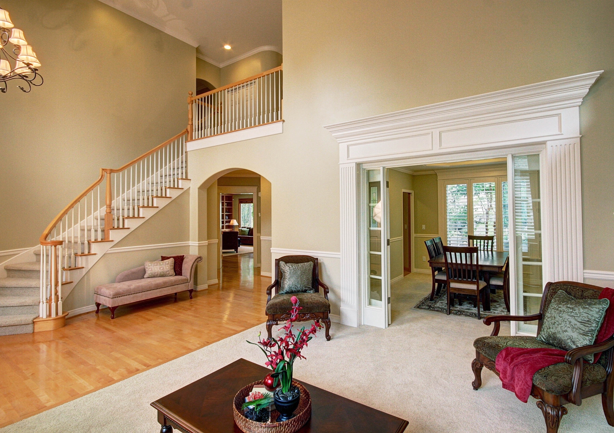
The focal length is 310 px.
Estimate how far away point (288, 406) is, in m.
1.653
